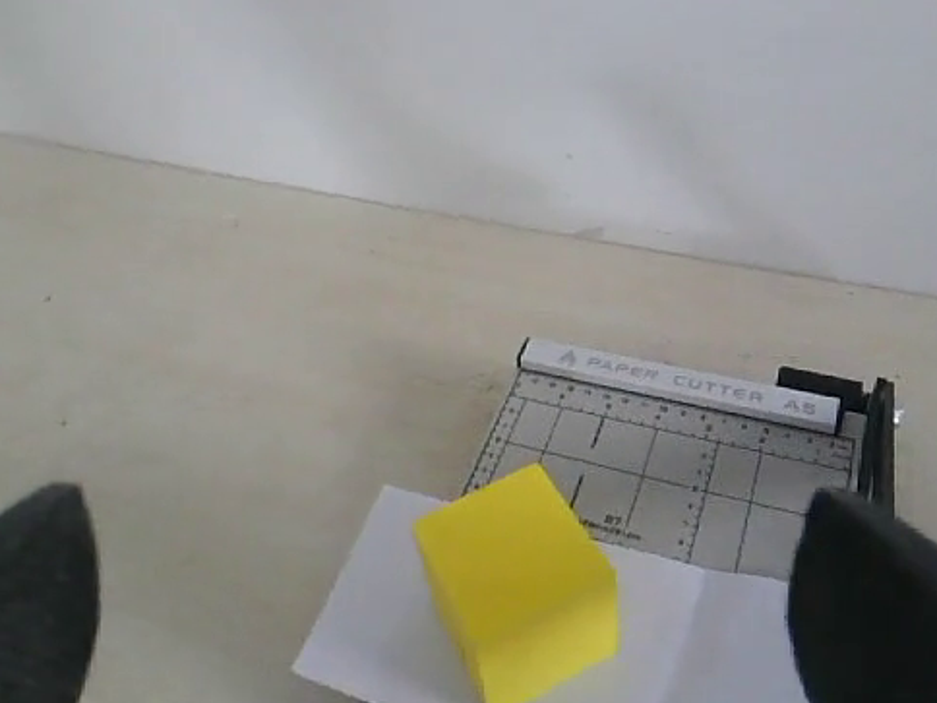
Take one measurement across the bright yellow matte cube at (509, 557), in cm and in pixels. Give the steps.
Real span ≈ 8.3 cm
Opposite edges: (477, 490), (568, 678)
Span in pixels = sqrt((568 - 477)^2 + (678 - 490)^2) = 209 px
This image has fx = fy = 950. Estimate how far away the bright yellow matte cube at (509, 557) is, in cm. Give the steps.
Depth = focal length * real span / span in pixels = 950 * 8.3 / 209 = 37.7 cm
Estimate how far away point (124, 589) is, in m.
0.505
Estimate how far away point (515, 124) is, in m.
0.625
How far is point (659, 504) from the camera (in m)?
0.451
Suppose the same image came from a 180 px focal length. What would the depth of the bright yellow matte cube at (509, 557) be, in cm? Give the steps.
Depth = focal length * real span / span in pixels = 180 * 8.3 / 209 = 7.1 cm
